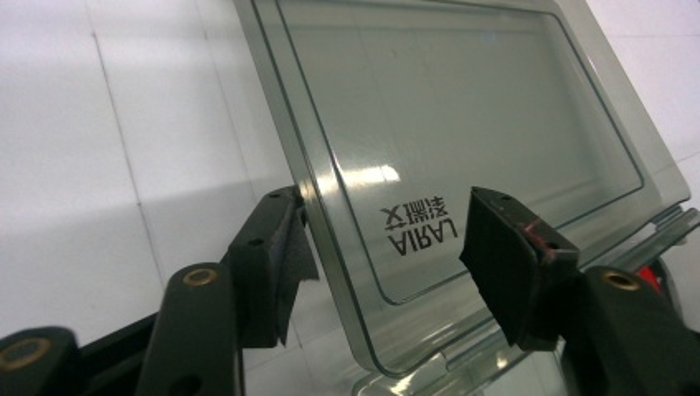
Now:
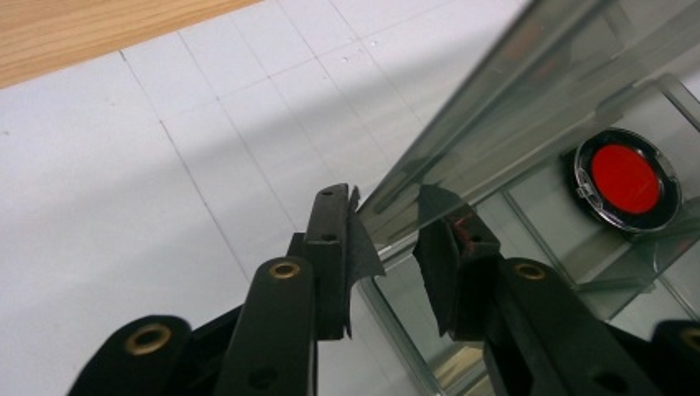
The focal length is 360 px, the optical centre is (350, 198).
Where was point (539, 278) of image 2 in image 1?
on the gripper
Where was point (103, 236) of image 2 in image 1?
out of view
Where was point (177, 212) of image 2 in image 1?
[83, 204]
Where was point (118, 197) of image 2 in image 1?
out of view
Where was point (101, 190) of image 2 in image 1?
out of view
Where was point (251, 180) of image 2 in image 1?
[230, 184]
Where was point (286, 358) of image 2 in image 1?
on the gripper
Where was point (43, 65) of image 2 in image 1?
out of view
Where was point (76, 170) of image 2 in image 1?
out of view
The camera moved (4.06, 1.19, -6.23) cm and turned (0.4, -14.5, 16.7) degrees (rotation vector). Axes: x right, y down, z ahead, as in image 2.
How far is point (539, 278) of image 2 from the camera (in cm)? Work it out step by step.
Match in image 1: it moves with the camera, so can't triangulate
Estimated depth ≈ 6.9 cm
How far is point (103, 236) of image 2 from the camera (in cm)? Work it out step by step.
Match in image 1: out of view, so can't triangulate
Estimated depth ≈ 15.8 cm
